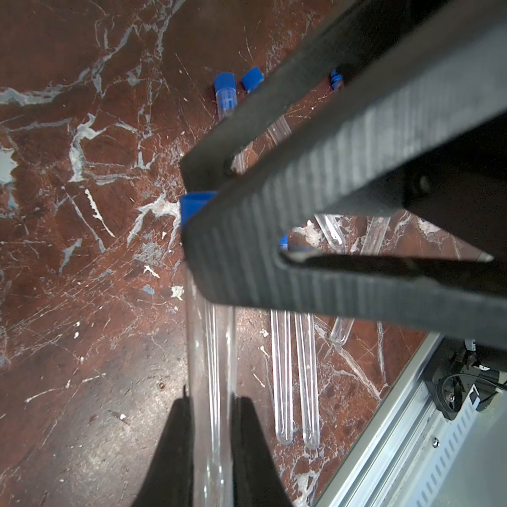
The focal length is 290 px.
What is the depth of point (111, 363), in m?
0.181
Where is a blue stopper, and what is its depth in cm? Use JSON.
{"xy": [223, 81], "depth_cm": 20.6}
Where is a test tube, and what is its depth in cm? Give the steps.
Pixel: (209, 393)
Opposite edges: (188, 386), (235, 384)
Size in pixels = √((235 − 188)² + (386 − 384)²) = 47 px
Actual size ≈ 1.4 cm
Depth = focal length × actual size / size in pixels = 290 × 1.4 / 47 = 8.6 cm
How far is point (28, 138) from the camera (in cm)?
16.5
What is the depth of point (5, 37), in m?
0.161
